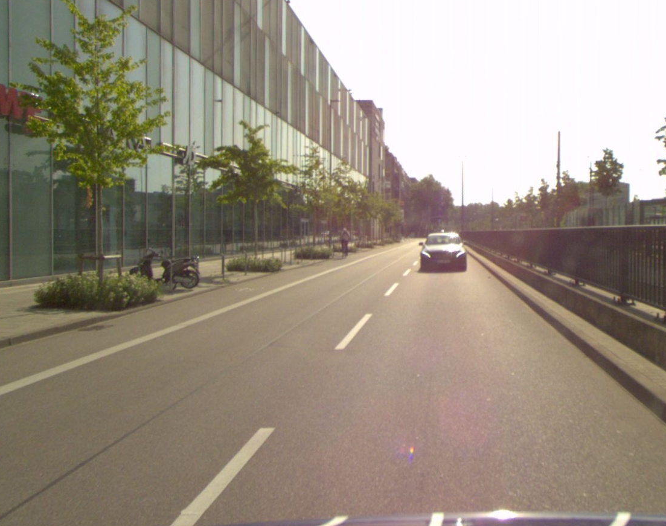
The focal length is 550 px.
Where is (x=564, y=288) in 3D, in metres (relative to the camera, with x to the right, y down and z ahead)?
(4.26, 0.49, 9.43)

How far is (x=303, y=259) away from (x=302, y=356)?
2075cm

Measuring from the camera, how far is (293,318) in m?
11.3

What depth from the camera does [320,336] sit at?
30.0 feet

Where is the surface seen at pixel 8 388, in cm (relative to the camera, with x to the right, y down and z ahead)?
(-359, 143, 726)

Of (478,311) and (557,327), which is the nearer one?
(557,327)

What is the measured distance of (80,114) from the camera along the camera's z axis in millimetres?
12696

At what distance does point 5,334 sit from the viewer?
10.3 metres

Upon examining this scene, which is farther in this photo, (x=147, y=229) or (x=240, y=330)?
(x=147, y=229)

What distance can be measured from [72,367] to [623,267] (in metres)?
7.30

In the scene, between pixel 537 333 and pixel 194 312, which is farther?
pixel 194 312

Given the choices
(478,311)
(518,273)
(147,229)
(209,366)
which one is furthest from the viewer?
(147,229)

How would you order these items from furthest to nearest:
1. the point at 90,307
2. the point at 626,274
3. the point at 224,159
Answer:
the point at 224,159, the point at 90,307, the point at 626,274

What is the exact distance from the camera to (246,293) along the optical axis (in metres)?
16.3

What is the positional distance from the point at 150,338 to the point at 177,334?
1.47 feet

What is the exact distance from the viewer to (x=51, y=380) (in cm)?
743

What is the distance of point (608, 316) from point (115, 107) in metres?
11.3

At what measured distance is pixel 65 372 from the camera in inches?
308

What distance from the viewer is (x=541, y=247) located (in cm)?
1204

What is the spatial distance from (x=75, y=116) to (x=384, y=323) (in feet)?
26.2

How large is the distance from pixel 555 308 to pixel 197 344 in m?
6.13

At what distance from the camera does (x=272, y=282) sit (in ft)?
63.8

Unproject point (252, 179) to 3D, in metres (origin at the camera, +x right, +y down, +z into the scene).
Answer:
(-2.89, -3.30, 22.61)
